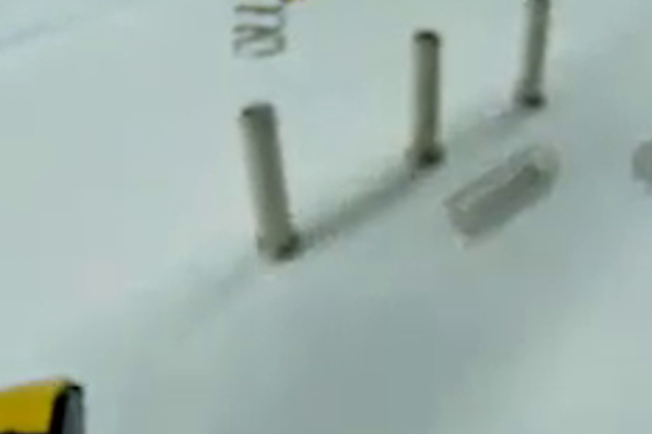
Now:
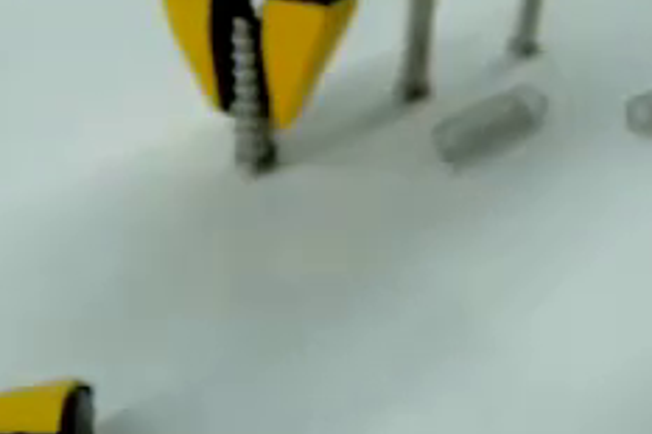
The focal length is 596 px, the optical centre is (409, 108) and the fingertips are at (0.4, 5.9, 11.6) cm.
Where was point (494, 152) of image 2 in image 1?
[506, 217]
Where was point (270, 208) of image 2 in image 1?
[288, 290]
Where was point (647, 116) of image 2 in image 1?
out of view
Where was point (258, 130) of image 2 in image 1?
[276, 222]
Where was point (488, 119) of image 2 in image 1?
[499, 183]
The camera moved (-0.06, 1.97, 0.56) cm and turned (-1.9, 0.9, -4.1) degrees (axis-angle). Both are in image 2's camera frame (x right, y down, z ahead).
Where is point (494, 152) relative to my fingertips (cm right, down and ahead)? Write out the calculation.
Same point in image 1: (506, 217)
Lens distortion: small
Corrected for the turn = (506, 217) rotated by (1.9, -0.9, 4.1) degrees = (489, 203)
Parallax in y = 203 - 152 = 51 px
Pixels from centre = 203 - 108 = 95 px
Depth = (focal length * move down - pixels from centre * move ahead) / parallax = (596 * 1.97 - 95 * 0.56) / 51 = (1174.12 - 53.2) / 51 = 1120.92 / 51 = 22.0 cm
Right of the camera = (x - centre x) * depth / focal length = (494 - 409) * 22.0 / 596 = 3.1 cm
Down from the camera = (y - centre y) * depth / focal length = (152 - 108) * 22.0 / 596 = 1.6 cm
From the fingertips = (right, down, depth) - fingertips = (3.1, 1.6, 22.0) - (0.4, 5.9, 11.6) = (2.7, -4.3, 10.4) cm
If I closed now, would that point be between the fingertips? no
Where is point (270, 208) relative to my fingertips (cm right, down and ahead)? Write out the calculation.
Same point in image 1: (288, 290)
Lens distortion: too large to triangulate
Depth: about 18.7 cm
Right of the camera: about -4.5 cm
Down from the camera: about 3.2 cm
From the fingertips = (right, down, depth) - fingertips = (-4.5, 3.2, 18.7) - (0.4, 5.9, 11.6) = (-4.9, -2.7, 7.1) cm
If I closed now, would that point be between the fingertips? no
